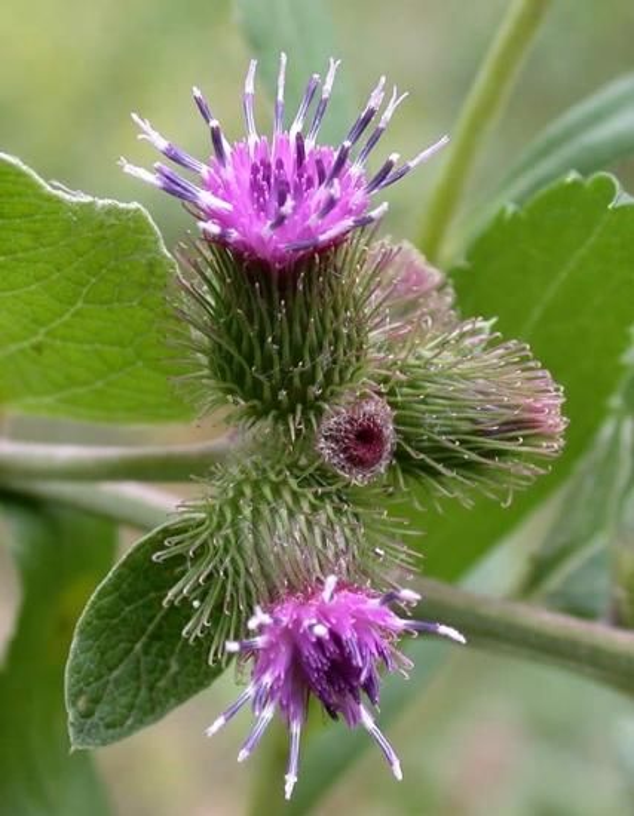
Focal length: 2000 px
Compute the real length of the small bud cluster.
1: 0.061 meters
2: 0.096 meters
1: 0.061 meters
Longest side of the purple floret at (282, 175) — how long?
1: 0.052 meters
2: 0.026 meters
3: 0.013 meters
2: 0.026 meters
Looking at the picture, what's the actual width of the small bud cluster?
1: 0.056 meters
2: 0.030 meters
2: 0.030 meters
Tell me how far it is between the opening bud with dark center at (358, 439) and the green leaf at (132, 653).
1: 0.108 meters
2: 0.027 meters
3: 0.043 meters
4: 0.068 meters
2: 0.027 meters
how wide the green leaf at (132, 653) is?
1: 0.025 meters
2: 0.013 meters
2: 0.013 meters
